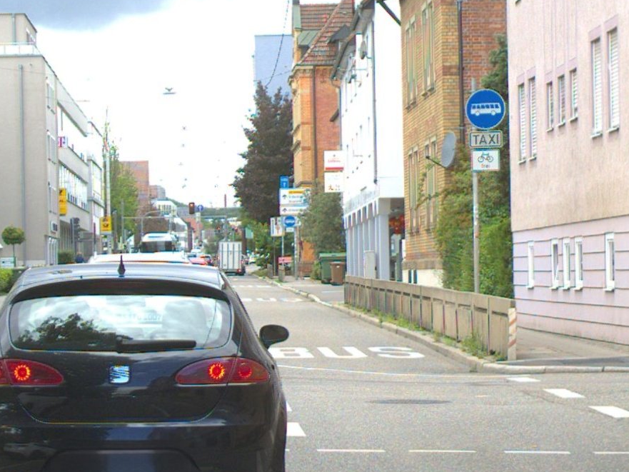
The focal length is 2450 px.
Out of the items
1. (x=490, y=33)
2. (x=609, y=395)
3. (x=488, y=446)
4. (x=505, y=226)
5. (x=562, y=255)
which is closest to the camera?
(x=488, y=446)

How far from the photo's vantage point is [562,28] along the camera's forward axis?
40.5 m

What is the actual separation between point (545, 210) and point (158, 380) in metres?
31.9

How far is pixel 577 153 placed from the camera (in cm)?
3916

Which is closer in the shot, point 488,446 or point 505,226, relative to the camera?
point 488,446

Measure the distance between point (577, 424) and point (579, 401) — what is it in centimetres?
304

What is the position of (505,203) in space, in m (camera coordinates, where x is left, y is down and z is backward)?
(-4.03, -0.68, -51.57)

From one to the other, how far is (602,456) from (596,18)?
19397 millimetres

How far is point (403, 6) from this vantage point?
256 feet

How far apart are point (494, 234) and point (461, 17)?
775 cm

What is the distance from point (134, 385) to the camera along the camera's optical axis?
1190cm

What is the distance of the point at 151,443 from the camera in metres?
11.8

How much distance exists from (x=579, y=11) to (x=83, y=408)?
1086 inches

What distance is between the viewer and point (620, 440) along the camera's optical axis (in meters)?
19.8

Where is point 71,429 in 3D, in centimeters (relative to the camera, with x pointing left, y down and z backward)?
(118, 94, -1189)

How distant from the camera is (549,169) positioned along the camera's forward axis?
42.6m

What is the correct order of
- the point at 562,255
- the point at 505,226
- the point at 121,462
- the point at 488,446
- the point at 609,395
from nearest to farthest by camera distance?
the point at 121,462
the point at 488,446
the point at 609,395
the point at 562,255
the point at 505,226

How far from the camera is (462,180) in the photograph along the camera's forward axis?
57.9 meters

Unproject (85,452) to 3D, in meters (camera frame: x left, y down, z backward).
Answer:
(1.11, 1.04, -11.78)

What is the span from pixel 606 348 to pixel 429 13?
105 ft

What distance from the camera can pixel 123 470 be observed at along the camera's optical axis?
11832mm

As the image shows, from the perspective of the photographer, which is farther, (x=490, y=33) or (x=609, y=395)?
(x=490, y=33)
